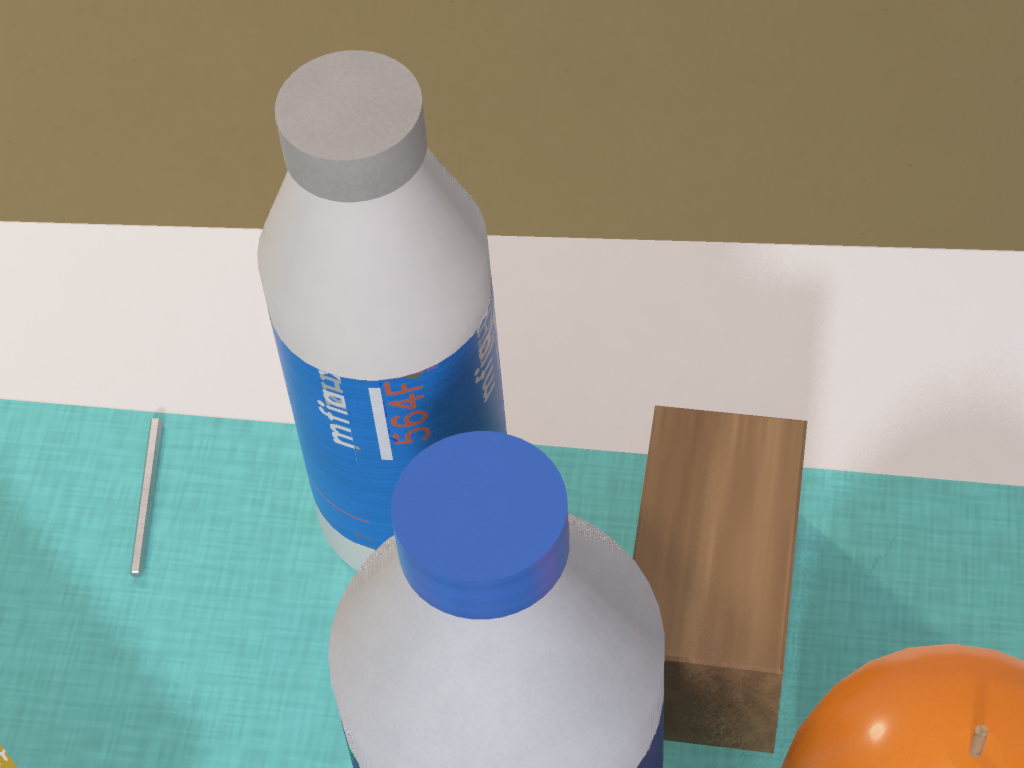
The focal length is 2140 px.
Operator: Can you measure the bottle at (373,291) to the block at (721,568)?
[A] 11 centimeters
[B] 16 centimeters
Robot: [A]
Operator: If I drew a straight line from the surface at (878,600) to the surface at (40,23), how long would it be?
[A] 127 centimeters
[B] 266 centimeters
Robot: [A]
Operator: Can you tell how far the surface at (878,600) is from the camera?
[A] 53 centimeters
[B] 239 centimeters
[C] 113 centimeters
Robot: [A]
